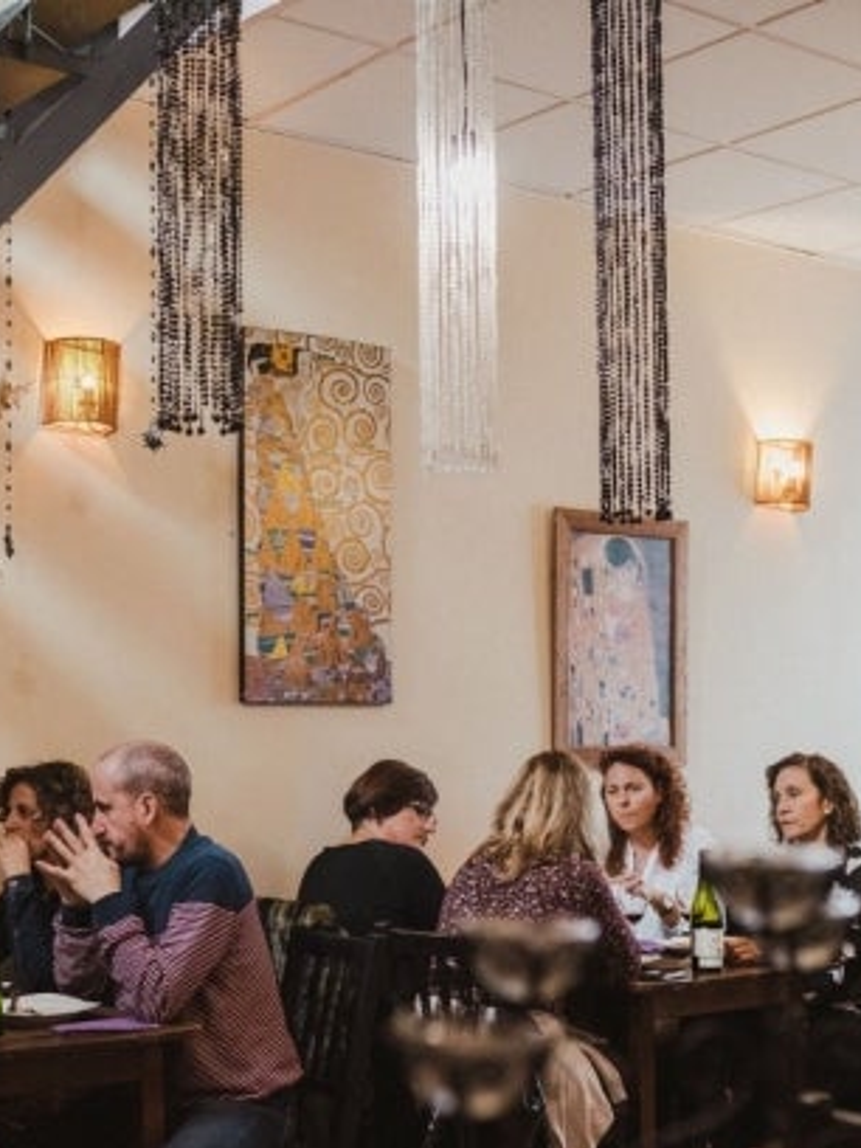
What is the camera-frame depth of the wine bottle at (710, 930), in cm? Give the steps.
Edge pixels: (700, 877), (704, 971)
True size parallel to the image plane ≈ 25.8 cm
Size in pixels = sqrt((704 - 700)^2 + (971 - 877)^2) = 94 px
Focal length ≈ 1800 px
Distance from the camera = focal length * true size / size in pixels = 1800 * 25.8 / 94 = 494.0 cm
